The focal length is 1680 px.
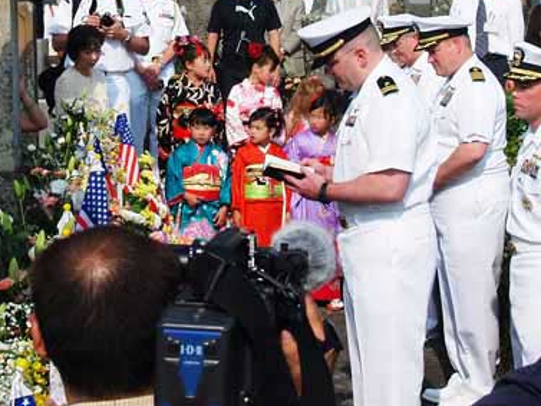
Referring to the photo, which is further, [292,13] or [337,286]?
[292,13]

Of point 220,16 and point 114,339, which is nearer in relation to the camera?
point 114,339

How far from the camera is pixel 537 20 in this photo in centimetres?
1507

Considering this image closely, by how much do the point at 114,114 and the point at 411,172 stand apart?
15.2 ft

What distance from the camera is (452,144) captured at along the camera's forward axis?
7746mm

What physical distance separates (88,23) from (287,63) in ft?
13.9

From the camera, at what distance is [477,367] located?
26.1 ft

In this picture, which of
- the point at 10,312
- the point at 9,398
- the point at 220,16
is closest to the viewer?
the point at 9,398

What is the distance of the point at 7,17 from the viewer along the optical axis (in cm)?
867

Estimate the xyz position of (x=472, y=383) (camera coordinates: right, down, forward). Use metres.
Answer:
(0.96, 0.86, 7.98)

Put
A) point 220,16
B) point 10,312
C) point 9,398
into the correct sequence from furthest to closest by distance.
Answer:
point 220,16 → point 10,312 → point 9,398

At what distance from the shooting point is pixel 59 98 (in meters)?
10.6

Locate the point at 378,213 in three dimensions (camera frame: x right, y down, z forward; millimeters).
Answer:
(396, 37, 6193)

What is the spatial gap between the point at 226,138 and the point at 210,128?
114 cm

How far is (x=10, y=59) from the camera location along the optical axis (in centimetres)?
882

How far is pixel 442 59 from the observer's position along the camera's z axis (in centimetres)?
783

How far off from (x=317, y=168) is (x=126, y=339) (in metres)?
3.22

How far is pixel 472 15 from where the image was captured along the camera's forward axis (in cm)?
1314

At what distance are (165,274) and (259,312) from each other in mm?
190

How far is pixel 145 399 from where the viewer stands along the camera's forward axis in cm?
317

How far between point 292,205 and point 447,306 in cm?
221

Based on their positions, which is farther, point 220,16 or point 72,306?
point 220,16

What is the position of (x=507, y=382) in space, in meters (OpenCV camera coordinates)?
(0.50, 0.38, 3.59)
